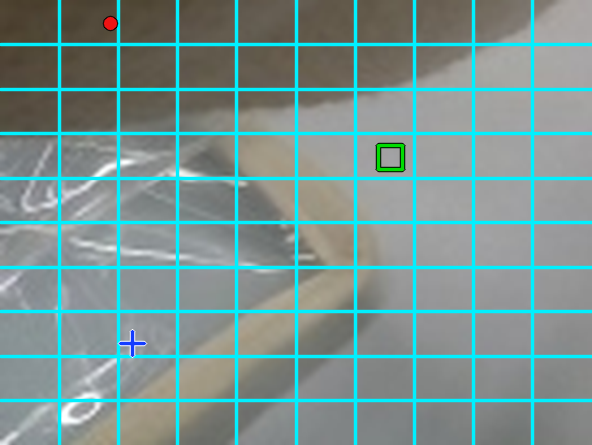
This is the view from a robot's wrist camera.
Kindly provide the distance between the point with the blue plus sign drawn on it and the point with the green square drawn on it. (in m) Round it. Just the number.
0.07
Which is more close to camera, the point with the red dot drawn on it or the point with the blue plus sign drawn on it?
point with the red dot drawn on it
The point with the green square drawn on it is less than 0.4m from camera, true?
Yes.
